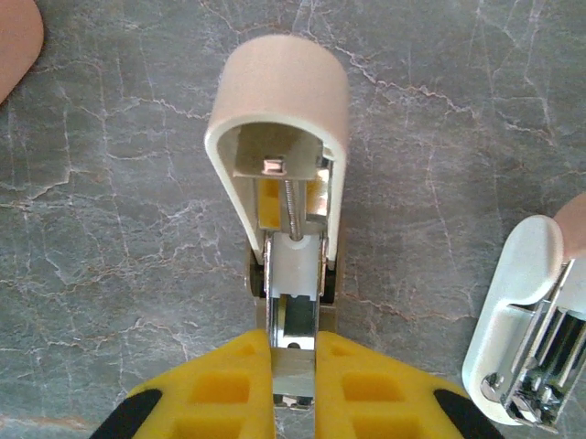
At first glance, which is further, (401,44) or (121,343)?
(121,343)

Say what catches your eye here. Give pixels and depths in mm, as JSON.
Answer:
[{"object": "stapler", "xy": [286, 146], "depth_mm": 58}]

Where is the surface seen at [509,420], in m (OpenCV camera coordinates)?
(0.067, 0.064, 0.111)

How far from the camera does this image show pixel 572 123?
0.109 meters

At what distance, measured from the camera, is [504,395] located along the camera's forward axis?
104 millimetres

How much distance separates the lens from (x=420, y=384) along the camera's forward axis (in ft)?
0.213

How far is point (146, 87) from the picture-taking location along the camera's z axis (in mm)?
120

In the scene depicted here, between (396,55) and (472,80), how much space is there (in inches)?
0.97

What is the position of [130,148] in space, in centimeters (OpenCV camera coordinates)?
(-5.7, -2.3, 12.3)

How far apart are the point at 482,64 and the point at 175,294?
0.415ft

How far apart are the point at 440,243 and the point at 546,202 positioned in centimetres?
3.5

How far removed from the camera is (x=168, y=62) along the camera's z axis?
11.8 cm

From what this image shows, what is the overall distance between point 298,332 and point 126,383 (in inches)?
2.94

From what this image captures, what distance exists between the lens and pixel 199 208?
0.123m

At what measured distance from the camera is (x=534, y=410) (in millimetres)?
104

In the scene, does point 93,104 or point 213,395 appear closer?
point 213,395

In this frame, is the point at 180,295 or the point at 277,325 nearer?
the point at 277,325

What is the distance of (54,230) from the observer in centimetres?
12.9
